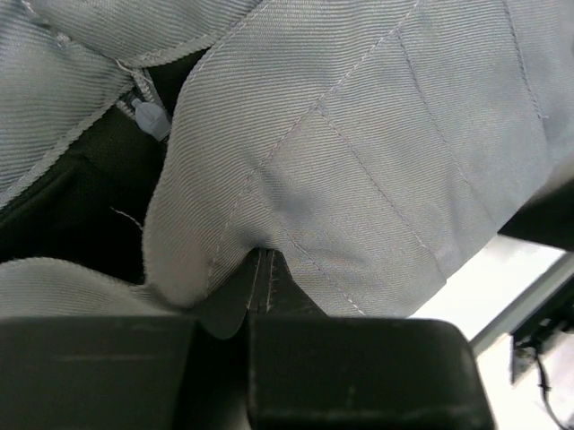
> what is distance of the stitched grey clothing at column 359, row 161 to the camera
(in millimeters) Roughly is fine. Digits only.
147
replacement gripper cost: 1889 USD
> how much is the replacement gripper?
The replacement gripper costs 1889 USD.
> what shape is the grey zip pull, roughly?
small rounded tab
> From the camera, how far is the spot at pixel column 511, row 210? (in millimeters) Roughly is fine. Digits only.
211
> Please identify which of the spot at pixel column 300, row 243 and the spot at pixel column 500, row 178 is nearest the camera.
spot at pixel column 300, row 243
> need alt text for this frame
Close-up of stitched grey fabric with an open zip, seen above black gripper fingers.
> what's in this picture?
A wrist camera view of grey ribbed fabric with stitched seams and a zip opening showing a dark interior, with black gripper fingers at the bottom and a blurry white surface at the right.
